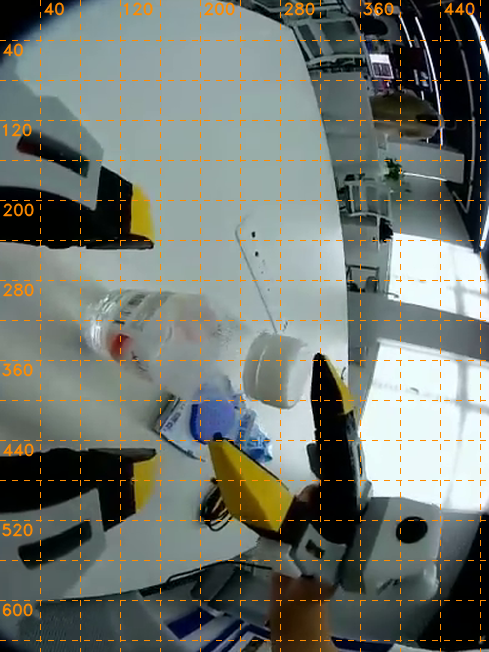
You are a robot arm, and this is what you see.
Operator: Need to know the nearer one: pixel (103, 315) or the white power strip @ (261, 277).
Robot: Pixel (103, 315)
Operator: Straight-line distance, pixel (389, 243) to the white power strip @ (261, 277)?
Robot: About 4.14 meters
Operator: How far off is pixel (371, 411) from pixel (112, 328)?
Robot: About 2.67 meters
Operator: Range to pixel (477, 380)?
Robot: About 1.89 meters
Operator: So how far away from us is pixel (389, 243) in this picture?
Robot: About 3.55 meters
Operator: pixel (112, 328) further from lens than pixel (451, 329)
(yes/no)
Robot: No
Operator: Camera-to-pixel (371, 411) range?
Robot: About 2.25 meters
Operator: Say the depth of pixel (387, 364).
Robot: About 2.49 meters
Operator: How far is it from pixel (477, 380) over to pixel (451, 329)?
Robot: About 0.73 meters
